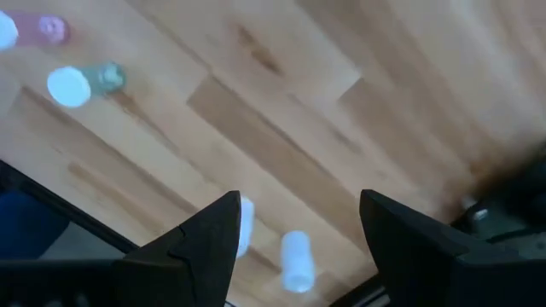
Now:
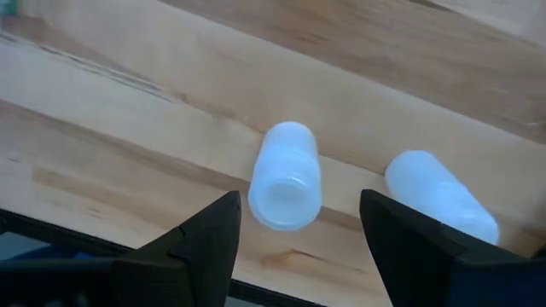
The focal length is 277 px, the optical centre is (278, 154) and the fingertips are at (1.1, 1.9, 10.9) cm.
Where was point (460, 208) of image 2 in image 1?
[303, 269]
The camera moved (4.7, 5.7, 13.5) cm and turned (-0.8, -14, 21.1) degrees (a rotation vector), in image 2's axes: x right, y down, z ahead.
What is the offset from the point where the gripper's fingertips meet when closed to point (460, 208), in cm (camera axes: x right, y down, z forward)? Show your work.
Match in image 1: (303, 269)
Lens distortion: small
Without the rotation = (303, 269) rotated by (0.8, 14, -21.1) degrees = (415, 242)
Shift in x = 415 - 460 = -45 px
Pixels from centre = 415 - 278 = 137 px
Depth = (focal length * move right - pixels from centre * move ahead) / shift = (277 * 4.7 - 137 * 13.5) / (-45) = (1301.9 - 1849.5) / (-45) = -547.6 / (-45) = 12.2 cm
Right of the camera = (x - centre x) * depth / focal length = (460 - 278) * 12.2 / 277 = 8.0 cm
Down from the camera = (y - centre y) * depth / focal length = (208 - 154) * 12.2 / 277 = 2.4 cm
Offset = (right, down, depth) - fingertips = (8.0, 2.4, 12.2) - (1.1, 1.9, 10.9) = (6.9, 0.5, 1.3) cm
Between the fingers? no
